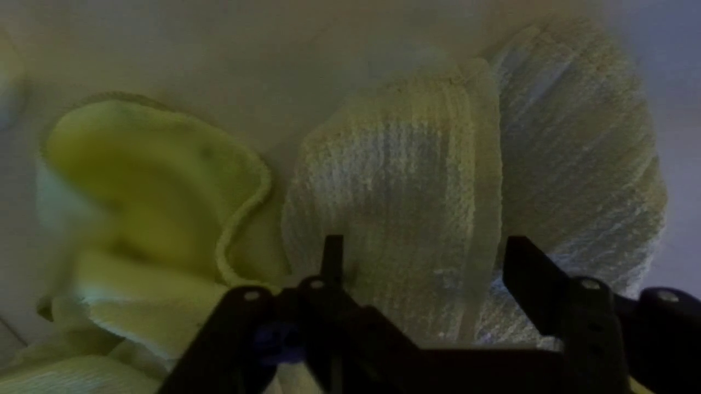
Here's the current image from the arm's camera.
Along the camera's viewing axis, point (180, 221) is 21.4 centimeters out.
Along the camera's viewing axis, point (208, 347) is 9.3 centimeters out.
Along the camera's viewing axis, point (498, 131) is 14.9 centimeters out.
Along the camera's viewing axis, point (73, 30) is 20.4 centimeters out.
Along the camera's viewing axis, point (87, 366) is 19.7 centimeters out.
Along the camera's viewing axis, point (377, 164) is 14.9 centimeters out.
